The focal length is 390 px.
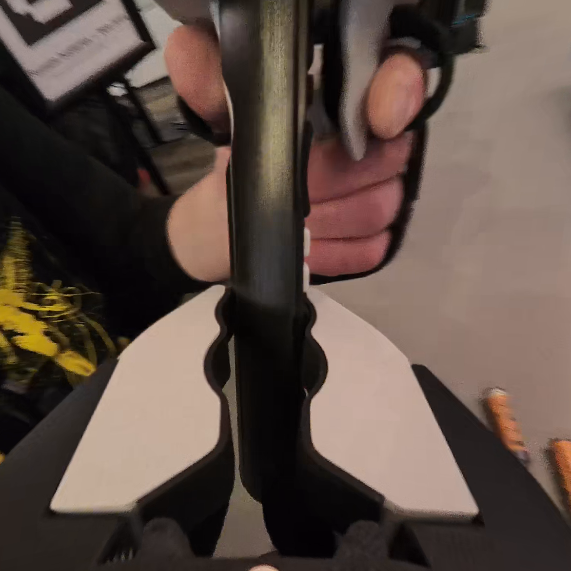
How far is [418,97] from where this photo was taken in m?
0.124

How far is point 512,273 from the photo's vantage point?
0.292 metres

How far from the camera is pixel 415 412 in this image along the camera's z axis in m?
0.080

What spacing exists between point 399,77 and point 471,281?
0.718 ft

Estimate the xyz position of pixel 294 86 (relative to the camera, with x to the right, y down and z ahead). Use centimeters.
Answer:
(0.2, -4.5, 9.5)

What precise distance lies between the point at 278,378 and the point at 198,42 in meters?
0.105

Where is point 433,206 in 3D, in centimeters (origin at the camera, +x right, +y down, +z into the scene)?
(13.6, -6.9, 38.0)

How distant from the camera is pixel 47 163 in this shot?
14.14 inches

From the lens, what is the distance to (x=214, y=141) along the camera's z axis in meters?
0.146

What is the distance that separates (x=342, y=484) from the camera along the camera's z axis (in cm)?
6.5

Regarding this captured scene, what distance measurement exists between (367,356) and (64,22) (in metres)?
0.774

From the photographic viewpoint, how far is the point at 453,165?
1.374ft

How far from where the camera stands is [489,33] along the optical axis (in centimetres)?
84.7

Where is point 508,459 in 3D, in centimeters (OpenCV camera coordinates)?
(4.1, 3.2, 7.1)

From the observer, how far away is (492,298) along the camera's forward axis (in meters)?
0.284
